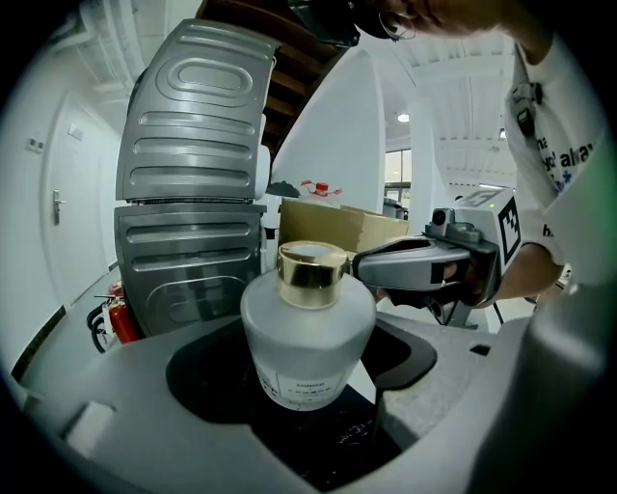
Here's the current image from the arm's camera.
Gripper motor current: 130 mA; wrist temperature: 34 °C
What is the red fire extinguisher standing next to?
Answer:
the grey ribbed metal panels
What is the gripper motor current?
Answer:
The gripper motor current is 130 mA.
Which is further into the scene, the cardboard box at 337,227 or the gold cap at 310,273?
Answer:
the cardboard box
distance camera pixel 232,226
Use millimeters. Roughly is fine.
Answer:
470 mm
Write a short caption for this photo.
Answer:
A wide-angle wrist view of a frosted bottle in a bright white room with a wooden staircase.
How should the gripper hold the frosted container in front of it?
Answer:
Gently and upright, around its body
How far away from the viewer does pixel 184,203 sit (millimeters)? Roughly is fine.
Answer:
356 mm
